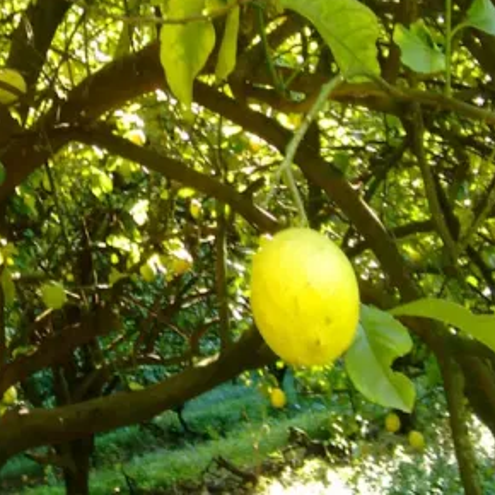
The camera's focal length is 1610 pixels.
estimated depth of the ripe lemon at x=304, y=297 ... 91.7 cm
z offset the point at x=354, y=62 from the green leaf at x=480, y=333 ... 16.9 cm
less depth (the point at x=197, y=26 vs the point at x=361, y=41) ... The point at x=361, y=41
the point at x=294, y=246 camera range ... 93.1 cm
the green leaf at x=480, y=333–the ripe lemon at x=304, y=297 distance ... 10.6 cm
